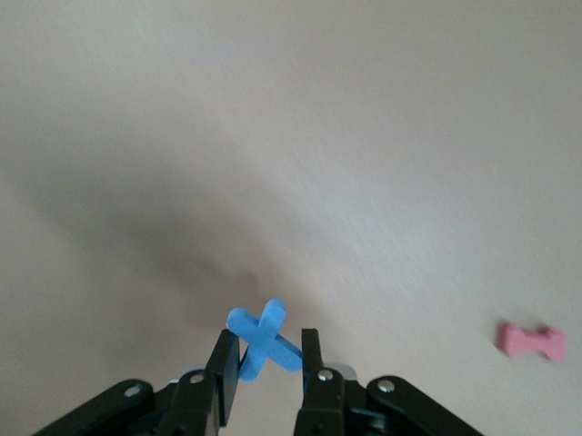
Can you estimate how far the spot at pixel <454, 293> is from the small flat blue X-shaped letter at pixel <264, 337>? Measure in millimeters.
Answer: 115mm.
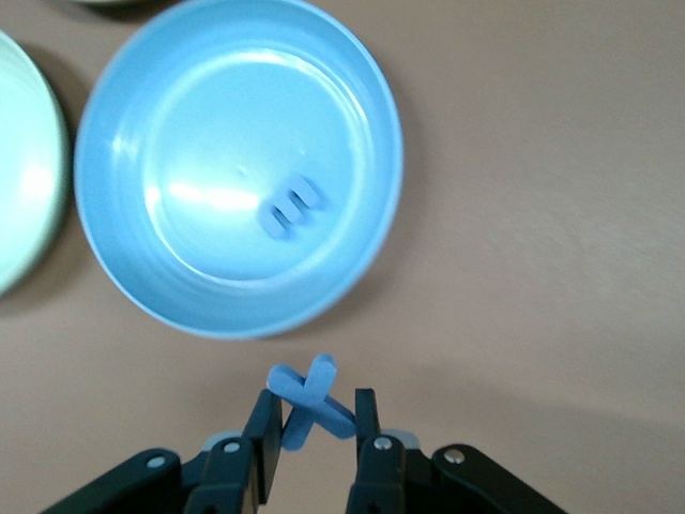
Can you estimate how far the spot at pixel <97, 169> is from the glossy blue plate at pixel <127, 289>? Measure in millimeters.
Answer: 80mm.
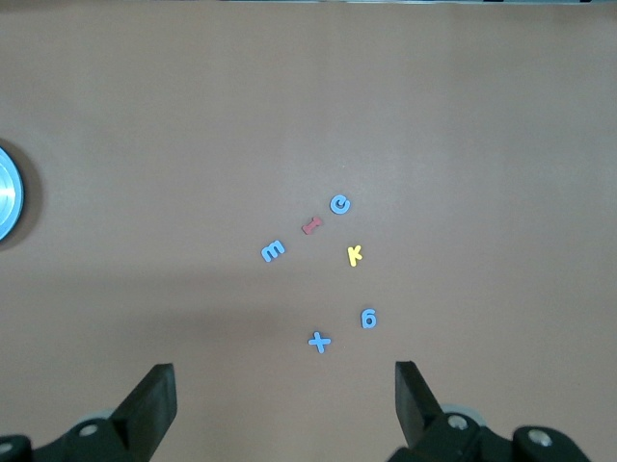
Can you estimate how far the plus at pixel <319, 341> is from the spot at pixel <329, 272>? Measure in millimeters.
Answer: 119mm.
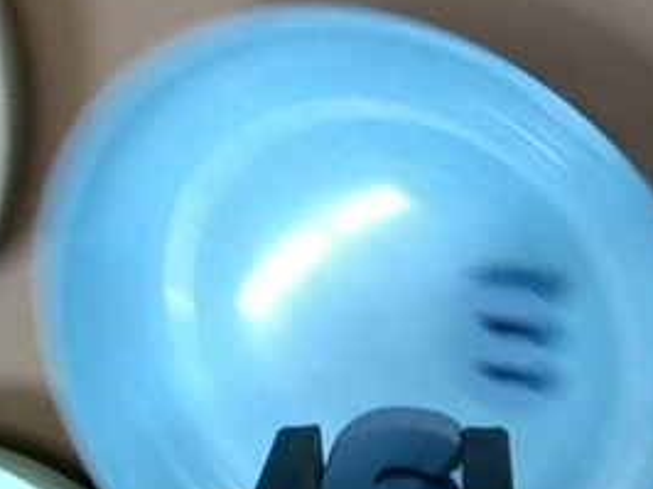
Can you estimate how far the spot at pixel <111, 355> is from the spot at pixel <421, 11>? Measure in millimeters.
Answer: 142mm.
